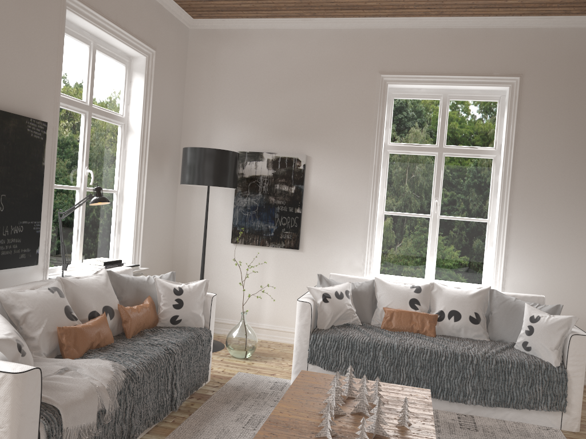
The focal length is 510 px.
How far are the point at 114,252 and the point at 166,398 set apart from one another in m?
1.91

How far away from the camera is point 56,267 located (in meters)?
3.75

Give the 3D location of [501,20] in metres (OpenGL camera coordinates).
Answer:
(1.81, 1.72, -4.40)

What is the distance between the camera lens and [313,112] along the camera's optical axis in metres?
4.82

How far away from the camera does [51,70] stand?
3.26 metres

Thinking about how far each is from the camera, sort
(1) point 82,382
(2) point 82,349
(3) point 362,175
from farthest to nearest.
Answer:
(3) point 362,175
(2) point 82,349
(1) point 82,382

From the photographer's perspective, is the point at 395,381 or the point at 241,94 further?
the point at 241,94

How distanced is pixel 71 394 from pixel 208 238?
2958 millimetres

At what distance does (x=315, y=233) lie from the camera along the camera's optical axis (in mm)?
4830

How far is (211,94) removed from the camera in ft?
16.6

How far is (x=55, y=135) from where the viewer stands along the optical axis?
131 inches

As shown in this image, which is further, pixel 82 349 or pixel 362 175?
pixel 362 175

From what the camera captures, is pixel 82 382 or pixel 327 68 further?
pixel 327 68

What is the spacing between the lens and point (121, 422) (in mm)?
2492

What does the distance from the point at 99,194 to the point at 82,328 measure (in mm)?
1114

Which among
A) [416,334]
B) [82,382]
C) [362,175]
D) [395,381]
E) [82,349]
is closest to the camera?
[82,382]

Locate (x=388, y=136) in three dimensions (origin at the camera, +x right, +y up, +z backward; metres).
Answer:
(0.92, 0.79, -4.85)

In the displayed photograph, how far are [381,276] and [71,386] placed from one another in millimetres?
3230

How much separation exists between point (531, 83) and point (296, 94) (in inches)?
82.1

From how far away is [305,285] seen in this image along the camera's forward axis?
485cm

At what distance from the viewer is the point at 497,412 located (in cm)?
339

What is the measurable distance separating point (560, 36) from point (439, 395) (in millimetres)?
3181

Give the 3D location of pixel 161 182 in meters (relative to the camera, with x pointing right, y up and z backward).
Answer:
(-1.24, 0.35, -4.81)
